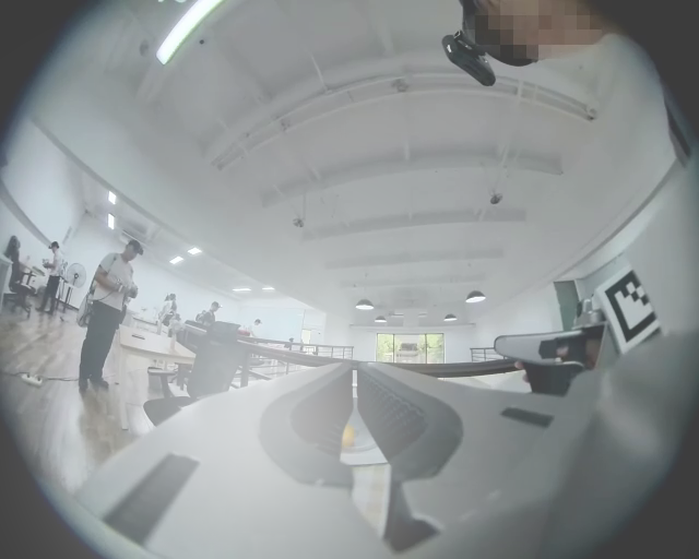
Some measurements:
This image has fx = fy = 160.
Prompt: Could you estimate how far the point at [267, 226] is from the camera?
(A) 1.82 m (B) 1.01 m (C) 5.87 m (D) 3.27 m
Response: (D) 3.27 m

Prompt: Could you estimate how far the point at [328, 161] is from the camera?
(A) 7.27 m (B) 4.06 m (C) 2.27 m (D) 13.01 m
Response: (C) 2.27 m

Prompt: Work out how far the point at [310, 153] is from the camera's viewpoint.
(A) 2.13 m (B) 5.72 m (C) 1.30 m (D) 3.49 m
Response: (A) 2.13 m

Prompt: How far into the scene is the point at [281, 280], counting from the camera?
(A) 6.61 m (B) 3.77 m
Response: (B) 3.77 m

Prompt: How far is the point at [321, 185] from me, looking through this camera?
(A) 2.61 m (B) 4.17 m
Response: (A) 2.61 m

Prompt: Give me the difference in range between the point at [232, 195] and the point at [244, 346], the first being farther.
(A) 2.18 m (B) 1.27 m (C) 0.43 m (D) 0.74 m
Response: (B) 1.27 m

